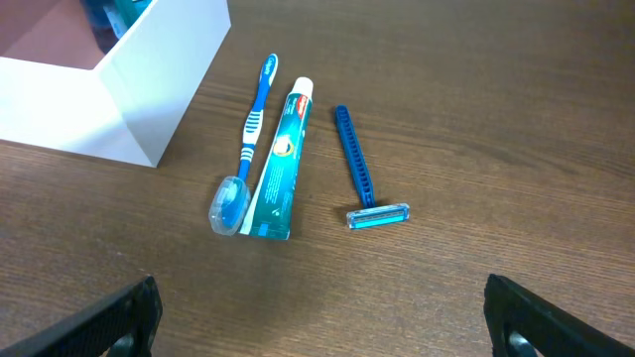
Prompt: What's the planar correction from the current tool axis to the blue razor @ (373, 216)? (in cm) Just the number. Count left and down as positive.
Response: (-3.9, +4.4)

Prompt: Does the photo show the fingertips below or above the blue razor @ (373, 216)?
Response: below

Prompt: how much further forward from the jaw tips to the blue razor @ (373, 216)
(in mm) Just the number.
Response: 117

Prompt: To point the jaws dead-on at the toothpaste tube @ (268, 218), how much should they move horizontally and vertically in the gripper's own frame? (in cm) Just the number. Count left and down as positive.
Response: (+3.2, +4.6)

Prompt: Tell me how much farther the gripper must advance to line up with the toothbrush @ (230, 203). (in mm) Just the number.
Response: 114

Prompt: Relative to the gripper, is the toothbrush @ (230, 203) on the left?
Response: yes

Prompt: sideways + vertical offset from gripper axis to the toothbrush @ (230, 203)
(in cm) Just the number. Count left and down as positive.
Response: (+5.6, +3.3)

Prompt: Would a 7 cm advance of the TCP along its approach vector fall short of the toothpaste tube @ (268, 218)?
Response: yes

